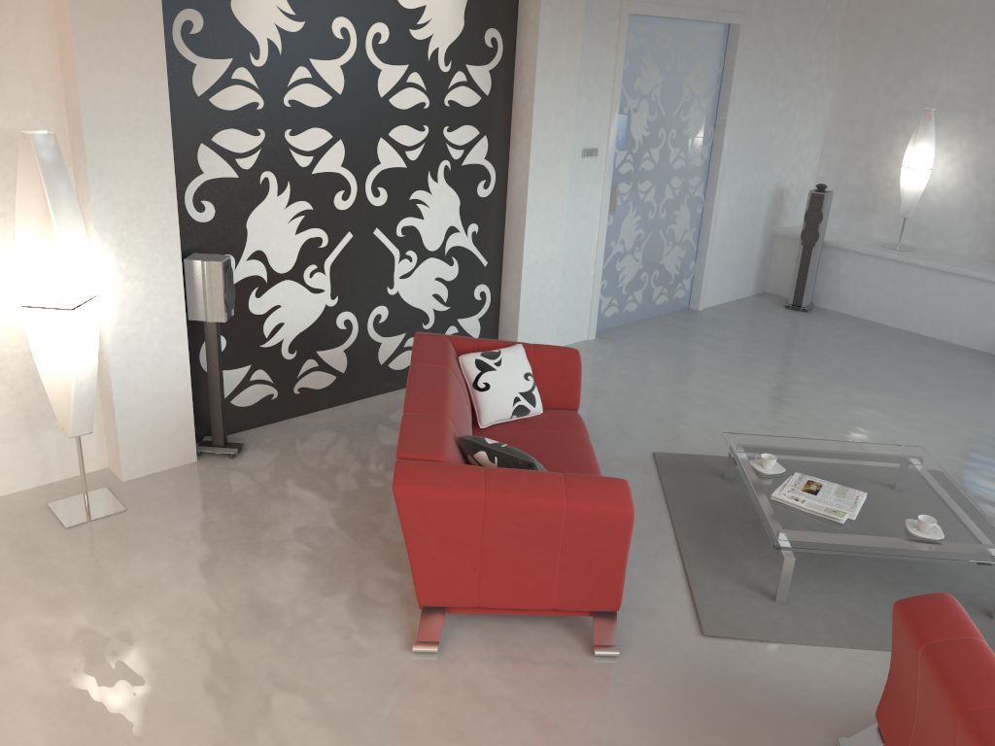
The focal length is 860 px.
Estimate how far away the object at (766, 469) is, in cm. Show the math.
Edges: (749, 461), (785, 470)
Real size ≈ 18.8 cm
Size in pixels = √((785 - 749)² + (470 - 461)²) = 37 px
Depth = focal length · real size / size in pixels = 860 · 18.8 / 37 = 437.0 cm
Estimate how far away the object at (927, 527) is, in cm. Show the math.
Edges: (906, 528), (940, 528)
Real size ≈ 15.5 cm
Size in pixels = 940 - 906 = 34 px
Depth = focal length · real size / size in pixels = 860 · 15.5 / 34 = 392.1 cm
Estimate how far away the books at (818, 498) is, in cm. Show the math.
Edges: (780, 485), (859, 511)
Real size ≈ 39.7 cm
Size in pixels = √((859 - 780)² + (511 - 485)²) = 83 px
Depth = focal length · real size / size in pixels = 860 · 39.7 / 83 = 411.3 cm
